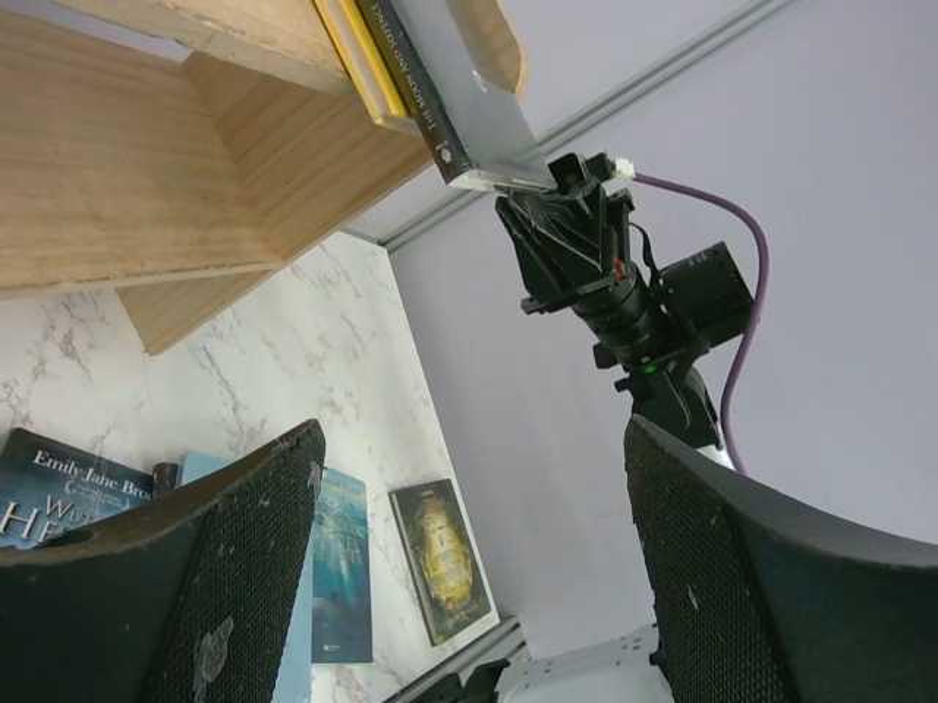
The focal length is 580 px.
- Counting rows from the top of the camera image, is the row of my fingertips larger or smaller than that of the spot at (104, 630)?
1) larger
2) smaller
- 2) smaller
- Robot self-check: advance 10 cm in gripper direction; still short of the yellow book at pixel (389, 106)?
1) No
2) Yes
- 2) Yes
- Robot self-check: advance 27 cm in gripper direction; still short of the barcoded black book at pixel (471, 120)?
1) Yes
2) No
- 2) No
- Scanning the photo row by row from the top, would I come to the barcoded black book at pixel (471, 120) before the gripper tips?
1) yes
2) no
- 1) yes
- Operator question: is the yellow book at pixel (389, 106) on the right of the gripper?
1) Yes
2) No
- 2) No
